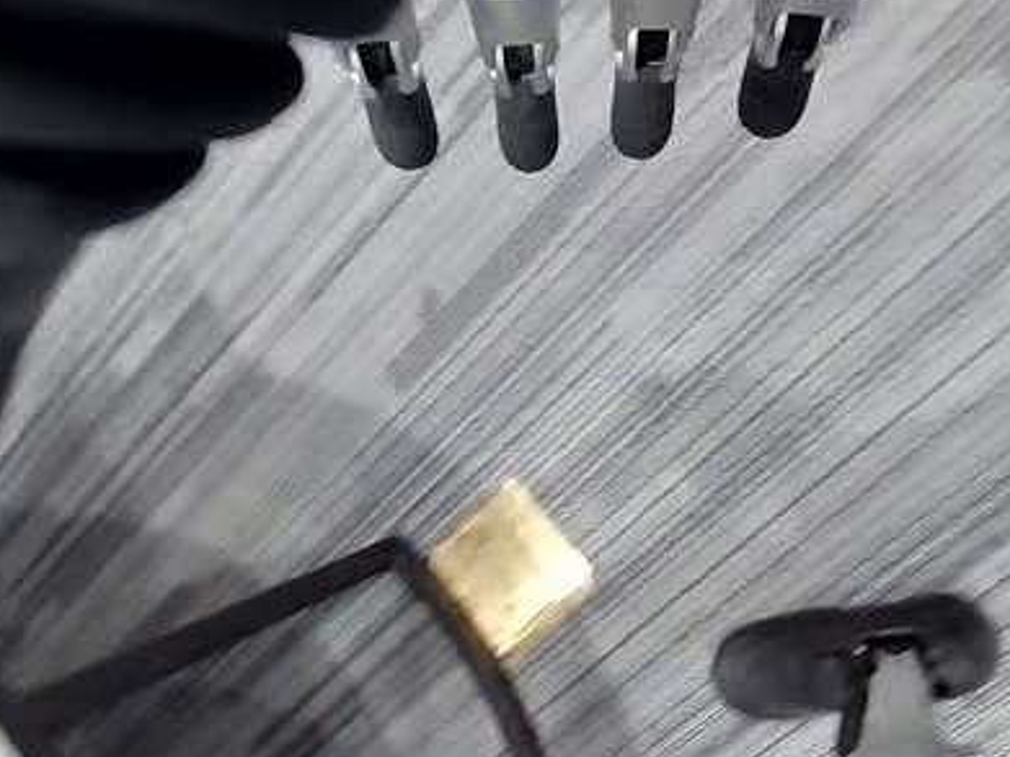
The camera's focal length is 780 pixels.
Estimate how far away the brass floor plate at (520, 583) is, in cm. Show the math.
Physical size ~ 10.8 cm
Edges: (465, 520), (556, 625)
Size in pixels = sqrt((556 - 465)**2 + (625 - 520)**2) = 139 px
Depth = focal length * physical size / size in pixels = 780 * 10.8 / 139 = 60.6 cm
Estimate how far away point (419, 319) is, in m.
0.678
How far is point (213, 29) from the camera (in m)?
0.063
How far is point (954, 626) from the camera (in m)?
0.512
